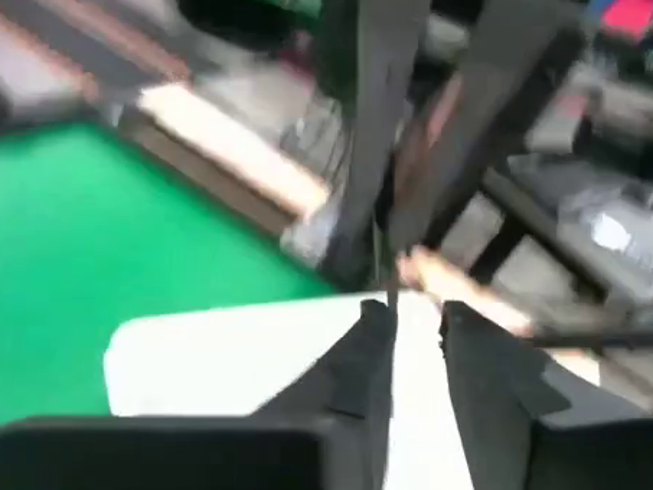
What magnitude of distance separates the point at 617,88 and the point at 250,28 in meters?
0.122

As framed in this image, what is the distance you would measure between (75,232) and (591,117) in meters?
0.465

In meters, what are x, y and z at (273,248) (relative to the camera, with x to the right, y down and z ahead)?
(-0.062, 0.004, 0.568)

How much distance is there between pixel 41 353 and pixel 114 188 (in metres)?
0.234

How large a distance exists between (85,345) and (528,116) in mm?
374

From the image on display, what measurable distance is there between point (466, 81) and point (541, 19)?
2.4cm

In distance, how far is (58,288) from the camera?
0.418m

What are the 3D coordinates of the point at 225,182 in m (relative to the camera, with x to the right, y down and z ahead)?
(-0.133, -0.084, 0.640)

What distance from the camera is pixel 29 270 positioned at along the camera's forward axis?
422 mm

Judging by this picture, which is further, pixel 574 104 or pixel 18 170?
pixel 18 170

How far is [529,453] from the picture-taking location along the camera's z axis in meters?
0.059

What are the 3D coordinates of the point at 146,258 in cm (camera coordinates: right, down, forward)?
(-17.7, 1.4, 48.2)

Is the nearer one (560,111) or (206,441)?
(206,441)

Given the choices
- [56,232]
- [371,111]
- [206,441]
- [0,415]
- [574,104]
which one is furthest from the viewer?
[56,232]

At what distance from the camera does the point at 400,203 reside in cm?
11.6

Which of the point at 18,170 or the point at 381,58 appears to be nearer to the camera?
the point at 381,58

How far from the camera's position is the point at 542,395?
60 mm

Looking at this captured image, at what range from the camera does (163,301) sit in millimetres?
447

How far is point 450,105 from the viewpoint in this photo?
0.119 meters

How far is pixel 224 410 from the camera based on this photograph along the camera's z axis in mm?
362

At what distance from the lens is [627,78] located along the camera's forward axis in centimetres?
13.8

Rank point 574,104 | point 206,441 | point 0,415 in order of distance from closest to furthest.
1. point 206,441
2. point 574,104
3. point 0,415

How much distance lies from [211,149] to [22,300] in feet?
1.167
